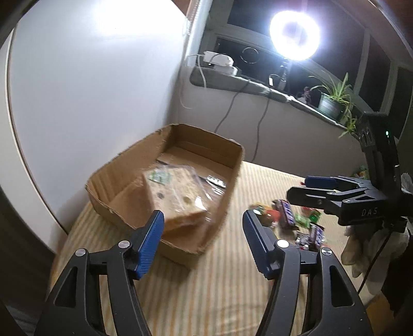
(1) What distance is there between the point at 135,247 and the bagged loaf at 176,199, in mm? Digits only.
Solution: 138
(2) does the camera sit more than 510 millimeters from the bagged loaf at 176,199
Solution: No.
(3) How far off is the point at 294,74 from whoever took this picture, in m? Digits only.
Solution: 1.032
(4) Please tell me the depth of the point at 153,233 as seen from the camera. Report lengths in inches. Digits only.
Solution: 3.4
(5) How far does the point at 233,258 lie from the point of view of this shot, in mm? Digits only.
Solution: 194
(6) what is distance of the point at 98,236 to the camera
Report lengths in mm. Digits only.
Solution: 170
